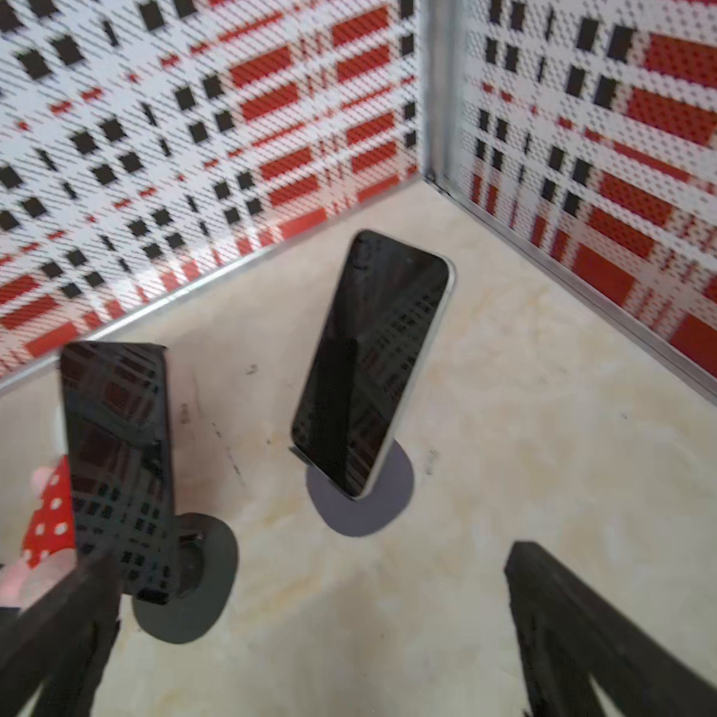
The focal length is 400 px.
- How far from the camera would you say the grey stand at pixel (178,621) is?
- The camera sees the grey stand at pixel (178,621) at a depth of 290 millimeters.
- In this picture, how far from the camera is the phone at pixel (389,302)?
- From where the picture was taken, the phone at pixel (389,302) is about 226 millimeters away.
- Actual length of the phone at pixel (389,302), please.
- The longest visible dimension of the phone at pixel (389,302) is 143 millimeters.
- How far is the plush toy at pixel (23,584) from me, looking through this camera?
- As far as I can tell, the plush toy at pixel (23,584) is 254 millimeters from the camera.
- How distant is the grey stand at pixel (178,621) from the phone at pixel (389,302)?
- The actual distance between the phone at pixel (389,302) and the grey stand at pixel (178,621) is close to 260 millimeters.
